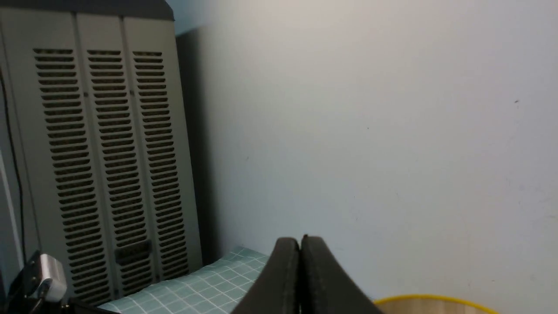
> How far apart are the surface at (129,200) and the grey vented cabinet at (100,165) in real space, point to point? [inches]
3.9
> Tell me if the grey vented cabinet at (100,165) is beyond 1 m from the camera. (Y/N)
N
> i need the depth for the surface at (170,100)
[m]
0.961
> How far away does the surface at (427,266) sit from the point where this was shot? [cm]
69.7
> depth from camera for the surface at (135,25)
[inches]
35.2
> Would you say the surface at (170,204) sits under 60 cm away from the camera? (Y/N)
N
